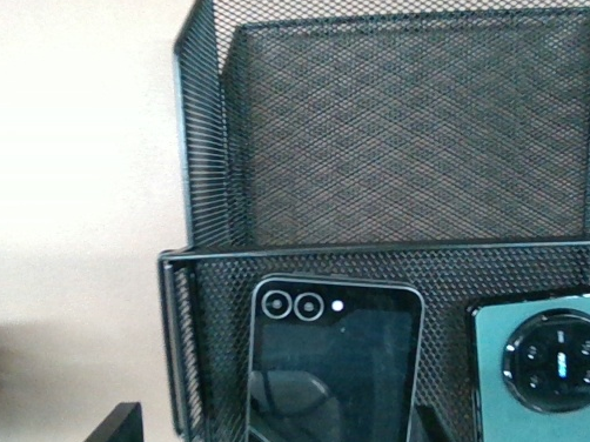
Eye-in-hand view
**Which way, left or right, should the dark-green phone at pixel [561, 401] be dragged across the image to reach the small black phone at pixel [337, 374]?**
left

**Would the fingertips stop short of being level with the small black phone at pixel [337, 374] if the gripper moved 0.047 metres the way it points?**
no

